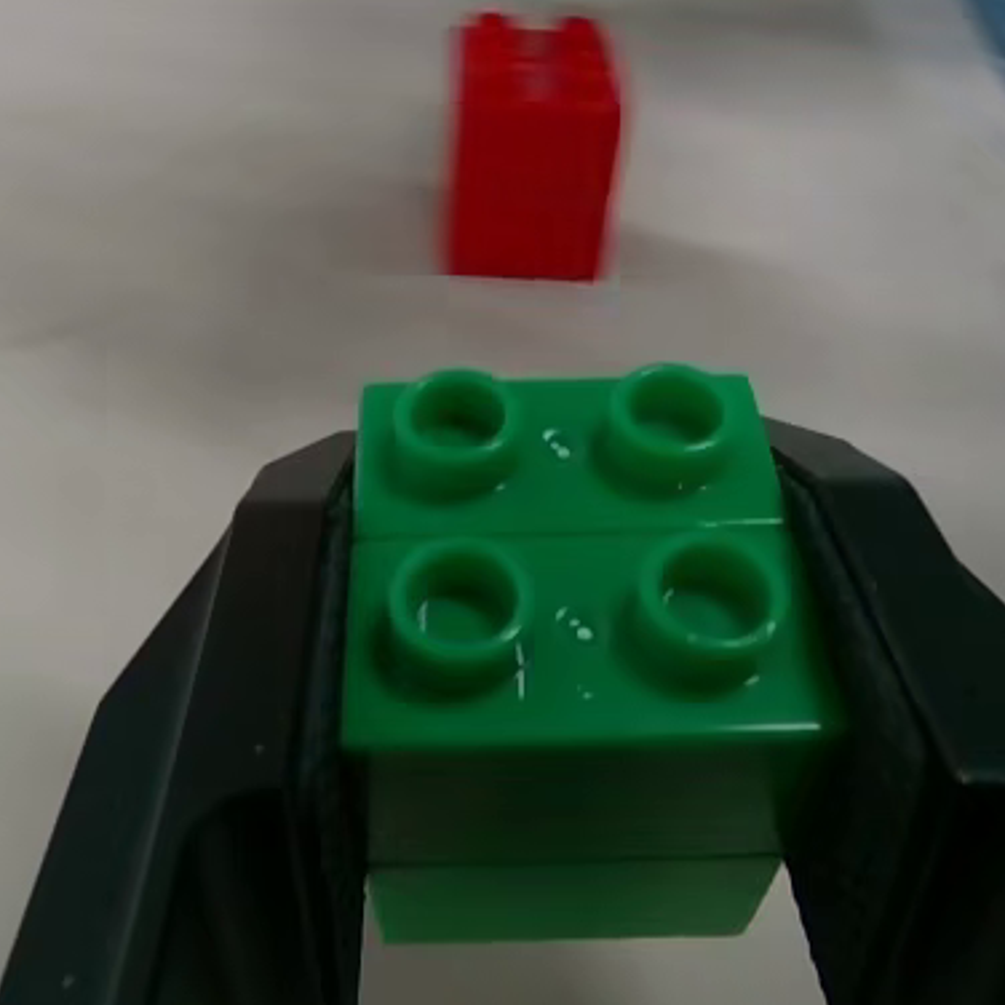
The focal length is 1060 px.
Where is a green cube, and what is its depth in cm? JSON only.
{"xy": [581, 621], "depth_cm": 7.0}
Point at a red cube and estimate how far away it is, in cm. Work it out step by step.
Position in the image: (533, 142)
Edges: (524, 276), (540, 28)
Size in the image = √((540 - 524)² + (276 - 28)²) = 249 px
True size ≈ 4.8 cm
Distance = focal length · true size / size in the image = 1060 · 4.8 / 249 = 20.4 cm
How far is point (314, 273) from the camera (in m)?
0.205
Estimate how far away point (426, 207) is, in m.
0.224
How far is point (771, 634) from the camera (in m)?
0.065
